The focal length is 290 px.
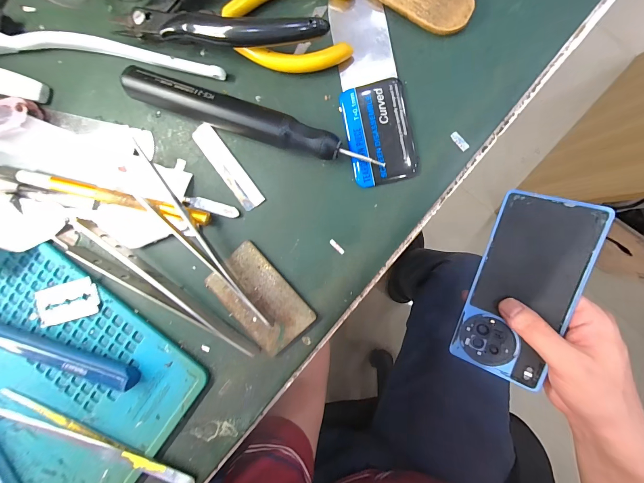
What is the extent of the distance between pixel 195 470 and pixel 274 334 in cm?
10.0

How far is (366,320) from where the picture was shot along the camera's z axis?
0.890 m

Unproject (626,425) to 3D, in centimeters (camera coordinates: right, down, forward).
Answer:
(21.8, 13.1, 20.5)

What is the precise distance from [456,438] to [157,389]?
40.8 cm

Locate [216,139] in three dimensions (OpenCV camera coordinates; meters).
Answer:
(-0.062, -0.060, 0.168)

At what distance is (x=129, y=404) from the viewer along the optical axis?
176 mm

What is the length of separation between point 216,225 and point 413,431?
41.1cm

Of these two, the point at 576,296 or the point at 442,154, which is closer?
the point at 442,154

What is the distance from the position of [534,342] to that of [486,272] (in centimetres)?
6.5

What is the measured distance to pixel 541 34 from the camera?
0.486 feet

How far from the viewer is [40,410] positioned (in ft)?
0.599

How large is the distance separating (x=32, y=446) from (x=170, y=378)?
0.108 metres

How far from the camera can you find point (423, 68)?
155mm

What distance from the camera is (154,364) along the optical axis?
173 mm

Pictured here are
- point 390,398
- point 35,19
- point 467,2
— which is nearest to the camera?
point 467,2

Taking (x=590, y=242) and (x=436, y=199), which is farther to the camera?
(x=590, y=242)

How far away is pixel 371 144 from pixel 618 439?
0.908 feet

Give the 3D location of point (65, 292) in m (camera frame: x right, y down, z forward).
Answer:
(-0.157, 0.031, 0.175)

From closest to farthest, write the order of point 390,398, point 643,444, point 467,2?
point 467,2, point 643,444, point 390,398

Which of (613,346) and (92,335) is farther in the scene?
(613,346)

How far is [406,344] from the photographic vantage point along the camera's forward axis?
0.460m

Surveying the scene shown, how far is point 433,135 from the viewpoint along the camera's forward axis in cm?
15.6

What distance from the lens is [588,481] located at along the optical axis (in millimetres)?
255
